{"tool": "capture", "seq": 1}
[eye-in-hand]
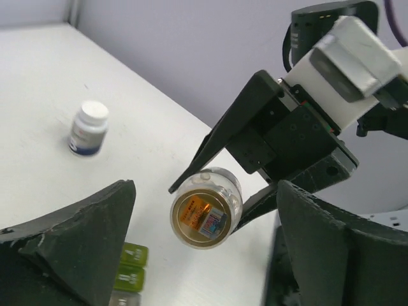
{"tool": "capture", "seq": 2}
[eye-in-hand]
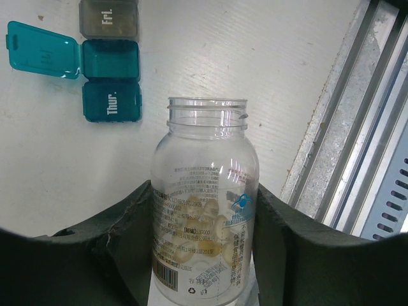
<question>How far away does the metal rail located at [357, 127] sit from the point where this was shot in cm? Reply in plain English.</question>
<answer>Roughly 23 cm.</answer>
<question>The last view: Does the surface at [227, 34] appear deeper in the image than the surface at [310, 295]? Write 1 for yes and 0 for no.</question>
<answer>1</answer>
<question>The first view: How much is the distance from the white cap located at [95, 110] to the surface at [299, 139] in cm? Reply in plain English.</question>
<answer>Roughly 30 cm.</answer>
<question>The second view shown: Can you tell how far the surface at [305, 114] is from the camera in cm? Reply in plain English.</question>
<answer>The surface at [305, 114] sits about 22 cm away.</answer>
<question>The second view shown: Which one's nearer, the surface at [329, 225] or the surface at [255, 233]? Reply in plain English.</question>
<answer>Should be the surface at [255, 233].</answer>
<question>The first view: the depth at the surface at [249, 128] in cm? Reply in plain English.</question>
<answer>Depth: 22 cm.</answer>
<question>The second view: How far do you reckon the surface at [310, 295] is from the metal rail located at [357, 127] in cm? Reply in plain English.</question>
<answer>The distance is about 21 cm.</answer>
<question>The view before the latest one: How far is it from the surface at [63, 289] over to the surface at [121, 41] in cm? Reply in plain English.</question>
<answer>72 cm</answer>
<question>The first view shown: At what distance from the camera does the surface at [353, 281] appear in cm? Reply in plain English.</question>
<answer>Estimated at 7 cm.</answer>
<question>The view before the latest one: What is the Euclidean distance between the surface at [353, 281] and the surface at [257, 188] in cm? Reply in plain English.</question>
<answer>53 cm or so.</answer>
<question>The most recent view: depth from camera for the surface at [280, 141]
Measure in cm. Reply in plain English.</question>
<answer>It's 21 cm away.</answer>
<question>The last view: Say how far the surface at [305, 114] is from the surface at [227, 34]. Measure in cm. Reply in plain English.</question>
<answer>Just about 9 cm.</answer>
